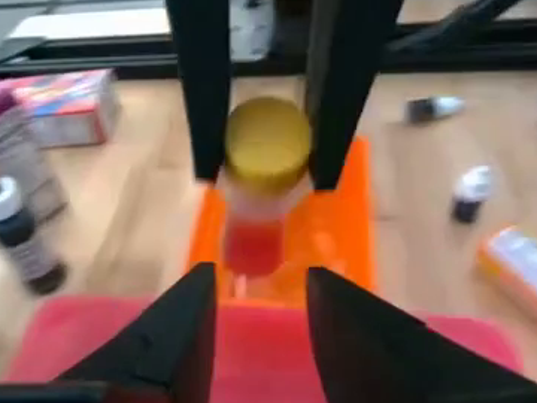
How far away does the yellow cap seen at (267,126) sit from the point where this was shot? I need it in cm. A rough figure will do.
Roughly 8 centimeters.
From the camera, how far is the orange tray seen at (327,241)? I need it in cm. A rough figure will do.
Roughly 35 centimeters.
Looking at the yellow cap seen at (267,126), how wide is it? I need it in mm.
Roughly 14 millimeters.
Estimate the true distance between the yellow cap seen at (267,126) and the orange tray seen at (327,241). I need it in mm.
Roughly 283 millimeters.
